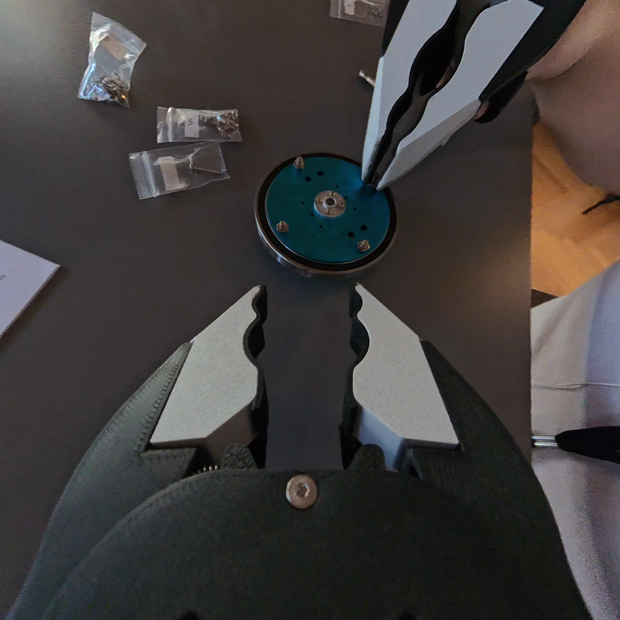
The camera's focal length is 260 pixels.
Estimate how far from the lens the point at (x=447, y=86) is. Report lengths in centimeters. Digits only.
14.1
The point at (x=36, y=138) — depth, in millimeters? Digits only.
189
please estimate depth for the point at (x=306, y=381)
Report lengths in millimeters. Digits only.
159
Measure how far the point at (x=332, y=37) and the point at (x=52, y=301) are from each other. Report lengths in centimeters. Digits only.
33.7
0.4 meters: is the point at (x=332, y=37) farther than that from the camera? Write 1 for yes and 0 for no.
0
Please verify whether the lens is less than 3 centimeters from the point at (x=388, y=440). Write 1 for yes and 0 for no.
0
